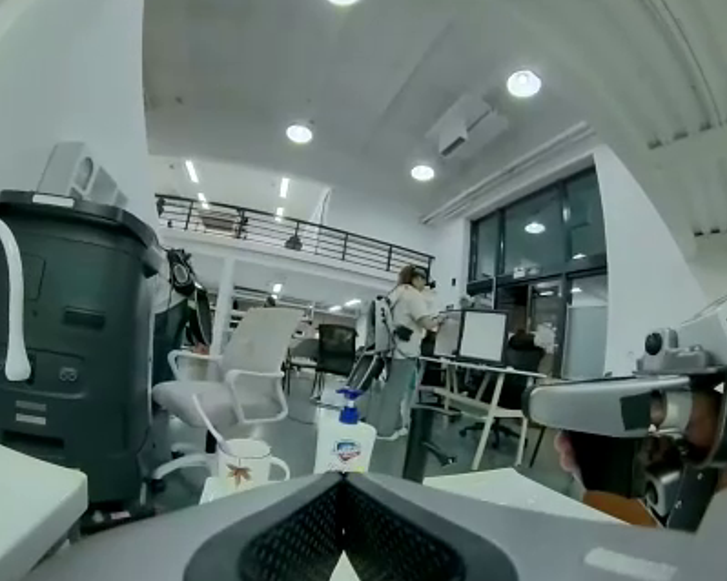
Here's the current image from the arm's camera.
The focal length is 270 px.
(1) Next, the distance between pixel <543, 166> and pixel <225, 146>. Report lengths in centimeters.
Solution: around 638.9 centimeters
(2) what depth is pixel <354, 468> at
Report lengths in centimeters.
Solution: around 35.3 centimeters
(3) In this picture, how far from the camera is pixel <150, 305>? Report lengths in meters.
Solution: around 0.795 meters
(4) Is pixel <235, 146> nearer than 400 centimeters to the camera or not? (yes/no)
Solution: no
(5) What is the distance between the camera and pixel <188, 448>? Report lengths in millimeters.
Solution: around 1015 millimeters
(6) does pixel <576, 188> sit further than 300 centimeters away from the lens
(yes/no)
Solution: yes
